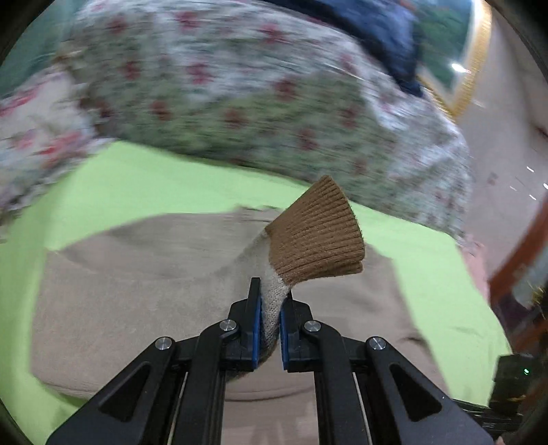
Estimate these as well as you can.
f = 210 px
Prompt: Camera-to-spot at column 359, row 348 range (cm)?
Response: 6.5 centimeters

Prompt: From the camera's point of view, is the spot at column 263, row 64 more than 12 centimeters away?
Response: Yes

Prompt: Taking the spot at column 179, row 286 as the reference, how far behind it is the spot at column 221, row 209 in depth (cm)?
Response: 9.9 centimeters

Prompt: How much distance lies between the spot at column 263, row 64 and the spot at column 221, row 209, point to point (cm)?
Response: 24.6 centimeters

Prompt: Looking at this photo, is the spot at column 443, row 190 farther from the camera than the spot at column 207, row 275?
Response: Yes

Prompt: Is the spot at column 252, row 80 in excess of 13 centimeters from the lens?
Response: Yes

